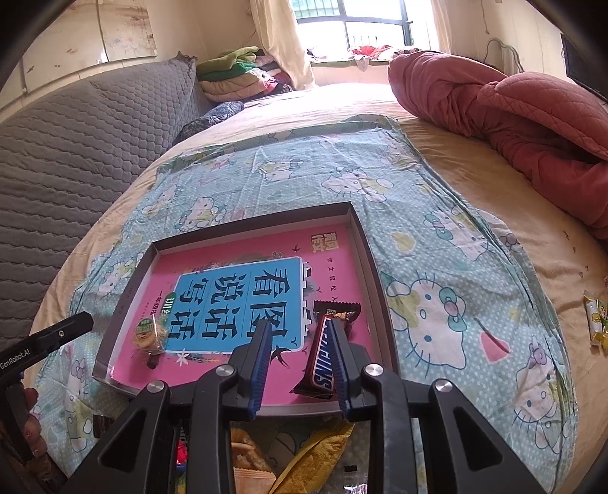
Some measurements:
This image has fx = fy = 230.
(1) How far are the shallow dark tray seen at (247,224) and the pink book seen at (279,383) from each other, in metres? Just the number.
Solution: 0.202
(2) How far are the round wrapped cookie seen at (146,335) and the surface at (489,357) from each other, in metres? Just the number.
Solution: 0.332
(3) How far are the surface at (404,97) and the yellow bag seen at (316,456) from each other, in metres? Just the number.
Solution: 0.821
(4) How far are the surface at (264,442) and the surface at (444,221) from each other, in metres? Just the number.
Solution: 0.325
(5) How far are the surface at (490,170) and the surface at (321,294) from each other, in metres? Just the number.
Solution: 0.461
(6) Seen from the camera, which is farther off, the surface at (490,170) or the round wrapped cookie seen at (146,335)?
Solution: surface at (490,170)
